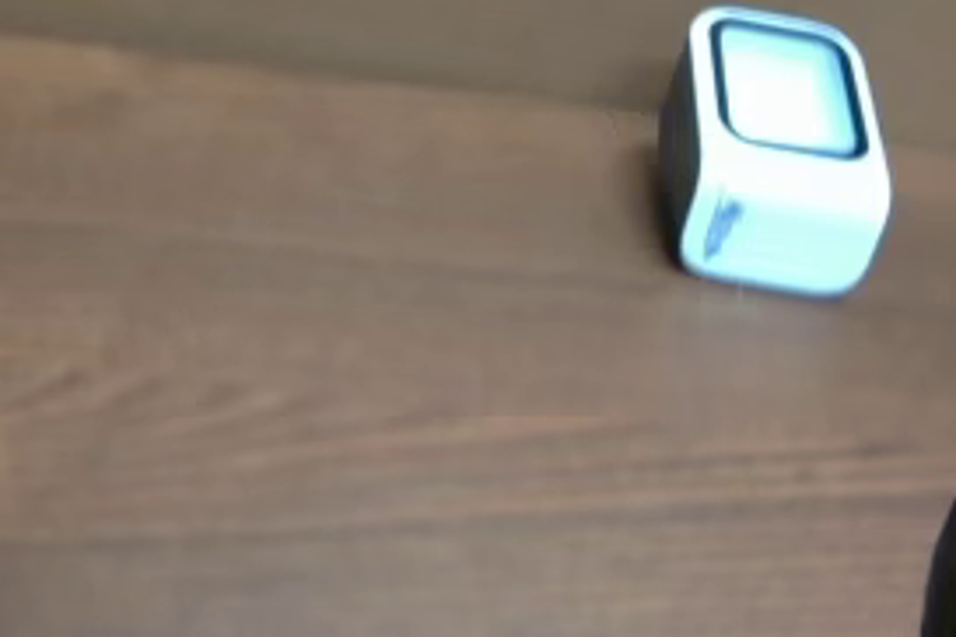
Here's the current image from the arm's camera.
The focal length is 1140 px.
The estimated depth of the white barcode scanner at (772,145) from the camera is 53 centimeters.
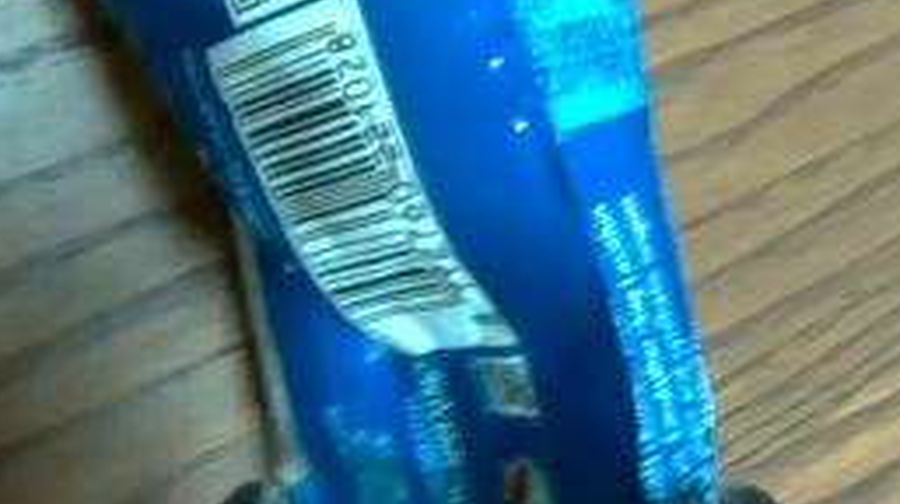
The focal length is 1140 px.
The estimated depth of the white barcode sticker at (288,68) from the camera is 10 centimeters.
